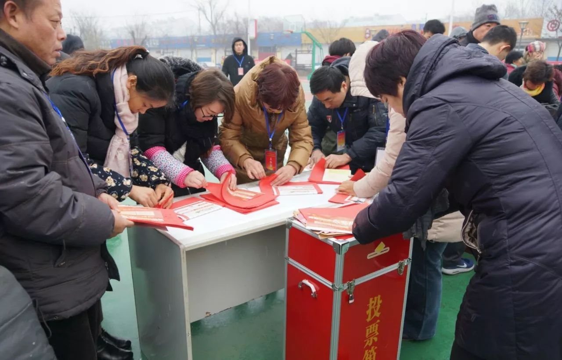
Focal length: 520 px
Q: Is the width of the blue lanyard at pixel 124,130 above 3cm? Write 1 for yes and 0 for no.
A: 0
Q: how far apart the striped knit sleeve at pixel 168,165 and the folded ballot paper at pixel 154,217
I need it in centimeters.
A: The straight-line distance between the striped knit sleeve at pixel 168,165 and the folded ballot paper at pixel 154,217 is 54.9cm.
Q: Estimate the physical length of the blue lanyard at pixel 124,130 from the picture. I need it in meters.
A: Taking its longest dimension, the blue lanyard at pixel 124,130 measures about 0.424m.
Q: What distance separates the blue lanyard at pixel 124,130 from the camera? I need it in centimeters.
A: The blue lanyard at pixel 124,130 has a depth from the camera of 203.7cm.
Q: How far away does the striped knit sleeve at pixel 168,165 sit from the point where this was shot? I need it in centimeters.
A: The distance from the camera to the striped knit sleeve at pixel 168,165 is 232.2cm.
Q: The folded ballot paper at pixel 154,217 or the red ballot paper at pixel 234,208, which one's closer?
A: From the camera's viewpoint, the closer of the red ballot paper at pixel 234,208 and the folded ballot paper at pixel 154,217 is the folded ballot paper.
